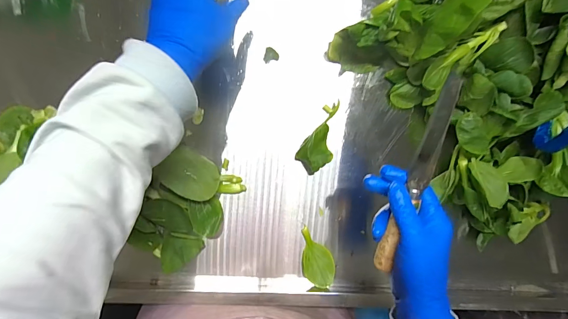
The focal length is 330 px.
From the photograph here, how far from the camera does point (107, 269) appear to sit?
0.257 metres

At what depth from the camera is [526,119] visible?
0.365 m

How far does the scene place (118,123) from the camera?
0.767 feet

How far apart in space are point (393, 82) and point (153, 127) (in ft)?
0.991

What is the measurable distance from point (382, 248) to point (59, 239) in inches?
10.96

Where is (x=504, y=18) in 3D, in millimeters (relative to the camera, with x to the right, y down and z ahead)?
(251, -161, 373)

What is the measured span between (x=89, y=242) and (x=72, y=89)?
0.117m

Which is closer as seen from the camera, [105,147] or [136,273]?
[105,147]

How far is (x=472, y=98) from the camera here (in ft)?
1.222

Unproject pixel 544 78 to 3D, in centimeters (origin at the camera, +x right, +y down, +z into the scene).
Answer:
(28.5, -8.8, 35.8)

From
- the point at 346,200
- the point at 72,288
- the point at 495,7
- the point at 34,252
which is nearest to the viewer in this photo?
the point at 34,252

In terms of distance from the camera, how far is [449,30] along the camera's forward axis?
0.313m

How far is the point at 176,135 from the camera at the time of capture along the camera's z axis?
0.281 m

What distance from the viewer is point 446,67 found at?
380 mm

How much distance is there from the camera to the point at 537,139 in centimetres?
37.7

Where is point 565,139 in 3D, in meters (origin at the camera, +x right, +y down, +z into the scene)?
(0.292, -0.021, 0.338)

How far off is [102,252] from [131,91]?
0.122 metres

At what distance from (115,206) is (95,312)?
0.083 m

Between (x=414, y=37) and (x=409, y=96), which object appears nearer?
(x=414, y=37)

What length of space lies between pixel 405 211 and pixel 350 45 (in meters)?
0.213

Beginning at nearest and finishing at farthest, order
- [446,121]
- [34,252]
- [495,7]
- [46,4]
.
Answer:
[34,252]
[446,121]
[495,7]
[46,4]

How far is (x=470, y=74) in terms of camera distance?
37.9cm

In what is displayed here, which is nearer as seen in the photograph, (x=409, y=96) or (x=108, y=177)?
(x=108, y=177)
